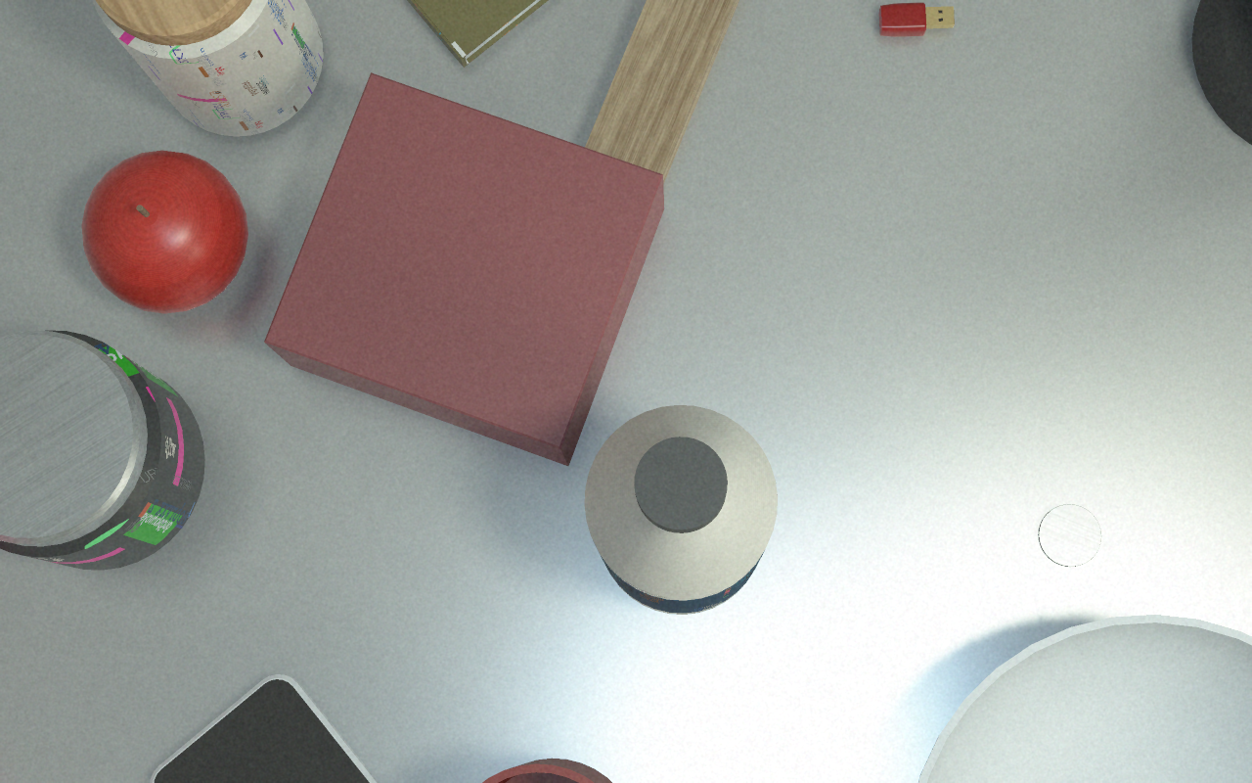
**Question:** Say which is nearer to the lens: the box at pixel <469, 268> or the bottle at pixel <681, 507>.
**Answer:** Closer: the bottle

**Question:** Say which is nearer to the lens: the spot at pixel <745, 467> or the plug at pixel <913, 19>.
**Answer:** Closer: the spot at pixel <745, 467>

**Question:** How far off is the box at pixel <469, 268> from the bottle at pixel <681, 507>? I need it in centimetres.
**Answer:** My estimate is 18.3 centimeters.

